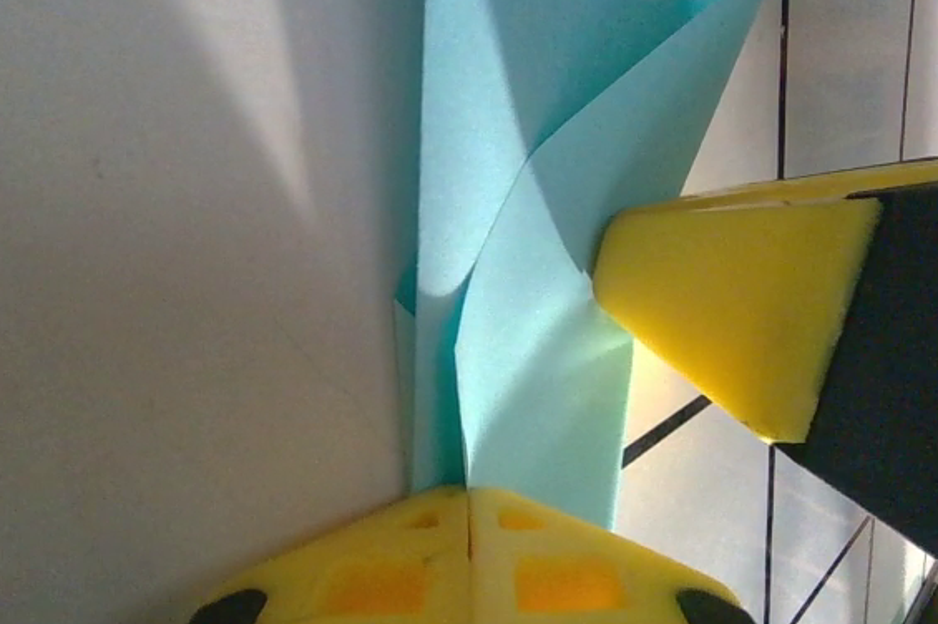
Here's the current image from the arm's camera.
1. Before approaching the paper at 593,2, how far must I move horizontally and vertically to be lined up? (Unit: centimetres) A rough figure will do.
2 centimeters right, then 7 centimeters up
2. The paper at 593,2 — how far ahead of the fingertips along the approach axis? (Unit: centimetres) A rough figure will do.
4 centimeters
